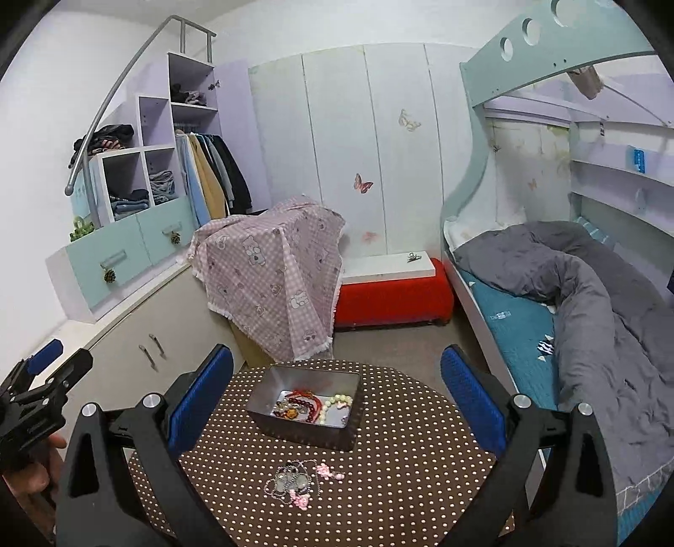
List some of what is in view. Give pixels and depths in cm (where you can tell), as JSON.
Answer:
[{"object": "red bench", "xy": [392, 298], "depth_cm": 148.6}, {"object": "pale bead bracelet", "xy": [337, 404]}, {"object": "round brown polka-dot table", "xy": [399, 476], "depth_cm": 24.2}, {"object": "grey duvet", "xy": [589, 302]}, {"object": "small metal tin", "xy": [309, 422]}]

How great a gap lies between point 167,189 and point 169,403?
135.5 cm

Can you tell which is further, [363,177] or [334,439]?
[363,177]

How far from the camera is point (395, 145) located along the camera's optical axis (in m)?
1.439

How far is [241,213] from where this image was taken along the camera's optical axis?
1481mm

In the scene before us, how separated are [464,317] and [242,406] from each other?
5.100ft

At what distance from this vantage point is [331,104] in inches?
54.04

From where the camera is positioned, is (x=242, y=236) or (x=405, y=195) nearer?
(x=242, y=236)

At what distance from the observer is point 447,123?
1.317 metres

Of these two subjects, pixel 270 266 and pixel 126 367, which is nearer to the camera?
pixel 126 367

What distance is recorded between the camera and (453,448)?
0.843 feet

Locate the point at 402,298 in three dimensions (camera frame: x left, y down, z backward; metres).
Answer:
(-0.384, 0.142, -1.477)

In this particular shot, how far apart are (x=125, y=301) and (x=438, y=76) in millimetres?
2012

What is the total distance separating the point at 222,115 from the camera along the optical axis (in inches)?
54.00

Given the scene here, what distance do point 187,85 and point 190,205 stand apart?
1.012 meters

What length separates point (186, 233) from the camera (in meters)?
1.129

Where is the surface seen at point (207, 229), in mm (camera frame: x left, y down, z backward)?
(619, -219, -1134)

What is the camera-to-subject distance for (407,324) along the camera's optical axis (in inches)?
63.65
